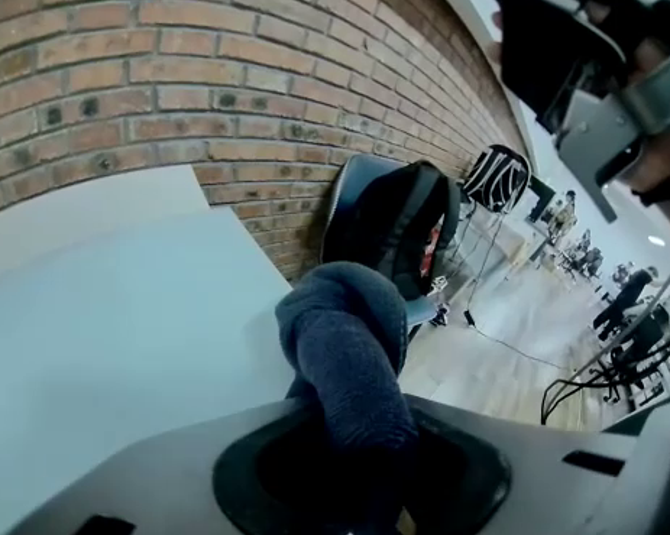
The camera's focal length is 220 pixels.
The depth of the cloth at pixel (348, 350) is 8 cm.
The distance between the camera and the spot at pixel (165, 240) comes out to 17 cm.
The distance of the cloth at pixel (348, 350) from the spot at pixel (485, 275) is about 154 cm.
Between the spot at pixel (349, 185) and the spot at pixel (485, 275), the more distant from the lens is the spot at pixel (485, 275).
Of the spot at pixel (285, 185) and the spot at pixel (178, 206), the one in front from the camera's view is the spot at pixel (178, 206).
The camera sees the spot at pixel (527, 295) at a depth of 212 cm.
